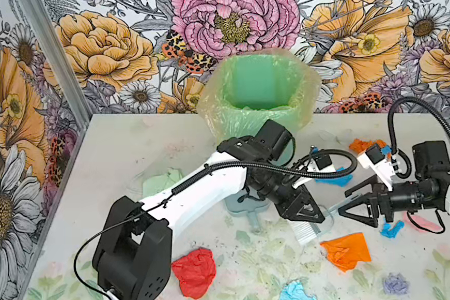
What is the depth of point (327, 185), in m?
1.081
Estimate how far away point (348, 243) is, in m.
0.958
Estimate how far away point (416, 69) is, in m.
1.150
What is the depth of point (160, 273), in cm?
52.2
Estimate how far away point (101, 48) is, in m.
1.073
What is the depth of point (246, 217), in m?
1.000
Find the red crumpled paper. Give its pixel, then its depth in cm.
(195, 270), 88.7 cm
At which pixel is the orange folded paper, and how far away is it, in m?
(345, 252), 0.913 m
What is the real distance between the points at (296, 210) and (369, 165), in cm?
17.0
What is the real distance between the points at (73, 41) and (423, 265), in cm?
105.7
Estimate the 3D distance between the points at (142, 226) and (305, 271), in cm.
49.2
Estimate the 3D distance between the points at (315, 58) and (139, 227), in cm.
74.4
